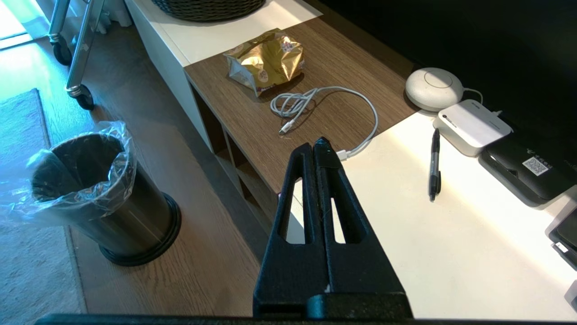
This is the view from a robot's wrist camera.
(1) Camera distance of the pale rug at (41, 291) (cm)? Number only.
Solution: 74.1
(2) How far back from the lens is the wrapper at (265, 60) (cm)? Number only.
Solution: 53.5
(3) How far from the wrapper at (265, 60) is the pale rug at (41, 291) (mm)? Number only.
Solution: 817
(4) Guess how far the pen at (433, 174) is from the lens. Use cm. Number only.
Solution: 44.8
